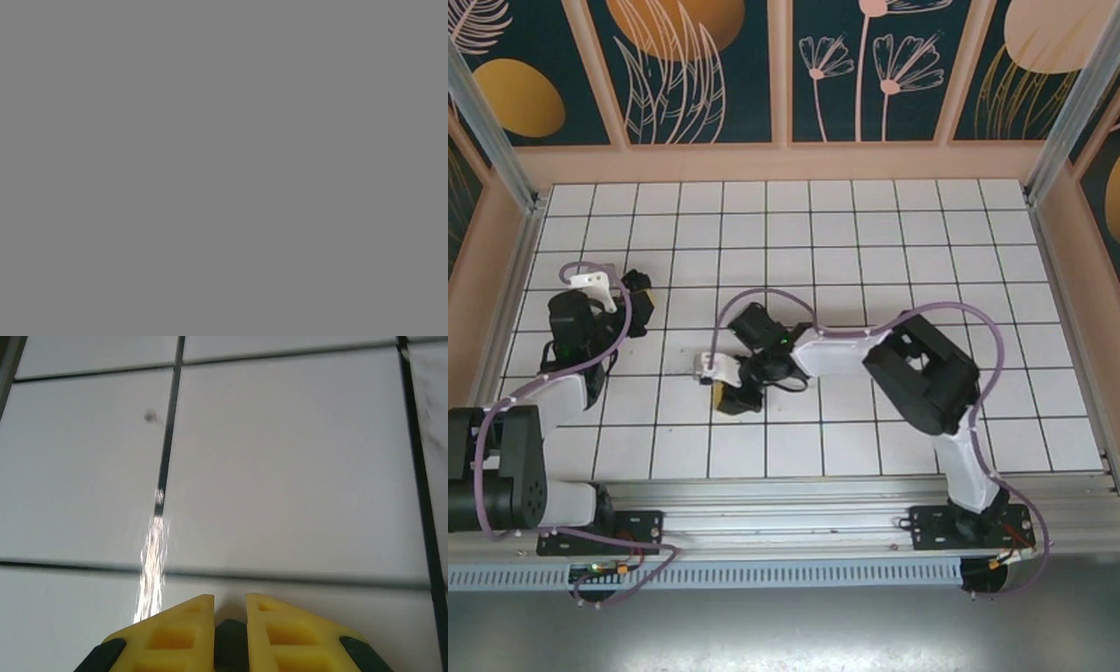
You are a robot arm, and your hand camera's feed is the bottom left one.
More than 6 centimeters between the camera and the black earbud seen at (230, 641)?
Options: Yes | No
Yes
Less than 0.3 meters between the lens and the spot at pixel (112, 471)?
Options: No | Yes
Yes
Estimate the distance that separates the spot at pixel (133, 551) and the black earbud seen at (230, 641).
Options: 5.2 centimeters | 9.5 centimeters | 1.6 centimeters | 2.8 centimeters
5.2 centimeters
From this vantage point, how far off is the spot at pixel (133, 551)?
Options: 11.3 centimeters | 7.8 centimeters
11.3 centimeters
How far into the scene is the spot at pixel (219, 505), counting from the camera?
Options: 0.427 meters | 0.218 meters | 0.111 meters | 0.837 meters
0.111 meters
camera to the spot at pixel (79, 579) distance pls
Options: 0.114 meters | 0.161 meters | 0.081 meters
0.114 meters
